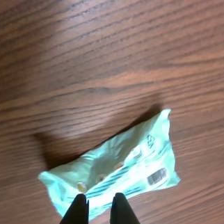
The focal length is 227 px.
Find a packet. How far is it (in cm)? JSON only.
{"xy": [116, 163], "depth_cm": 19.6}
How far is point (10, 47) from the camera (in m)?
0.167
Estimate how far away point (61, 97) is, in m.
0.191
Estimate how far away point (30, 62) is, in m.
0.174
